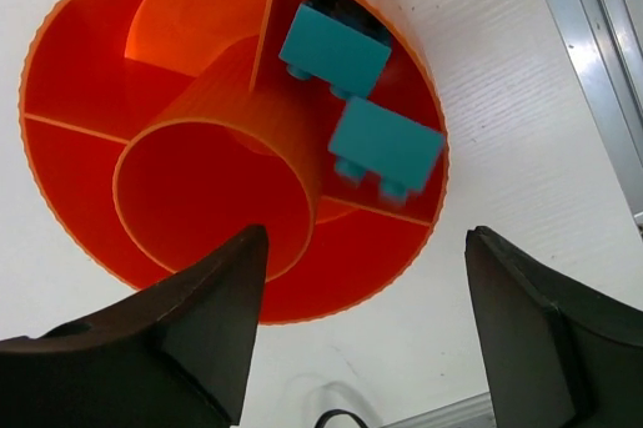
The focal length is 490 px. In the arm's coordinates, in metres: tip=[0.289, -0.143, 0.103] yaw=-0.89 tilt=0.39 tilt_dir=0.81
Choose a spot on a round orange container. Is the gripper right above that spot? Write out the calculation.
Round orange container: at (175, 31)
Spot straight below the gripper: (372, 167)
Gap right in the image ≈ -0.091 m
Gap up in the image ≈ 0.039 m
Image right, in the arm's axes = (cos(yaw), sin(yaw)) = (cos(-0.89), sin(-0.89)) = (0.629, -0.777)
Image up, in the arm's axes = (-sin(yaw), cos(yaw)) = (0.777, 0.629)
Move = gap right × image right + gap up × image up = -0.091 × (0.629, -0.777) + 0.039 × (0.777, 0.629) = (-0.027, 0.095) m
New position = tip + move = (0.289, -0.143) + (-0.027, 0.095) = (0.262, -0.048) m
Distance to move = √((-0.027)² + 0.095²) = 0.099 m
Lined up (within 0.02 m)? 0.099 ≥ 0.02, so no
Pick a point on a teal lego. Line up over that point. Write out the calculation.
Teal lego: at (375, 140)
Spot straight below the gripper: (372, 167)
Gap right in the image ≈ 0.003 m
Gap up in the image ≈ 0.021 m
Image right, in the arm's axes = (cos(yaw), sin(yaw)) = (cos(-0.89), sin(-0.89)) = (0.629, -0.777)
Image up, in the arm's axes = (-sin(yaw), cos(yaw)) = (0.777, 0.629)
Move = gap right × image right + gap up × image up = 0.003 × (0.629, -0.777) + 0.021 × (0.777, 0.629) = (0.018, 0.011) m
New position = tip + move = (0.289, -0.143) + (0.018, 0.011) = (0.307, -0.132) m
Distance to move = √(0.018² + 0.011²) = 0.021 m
Lined up before the move (within 0.02 m)? 0.021 ≥ 0.02, so no
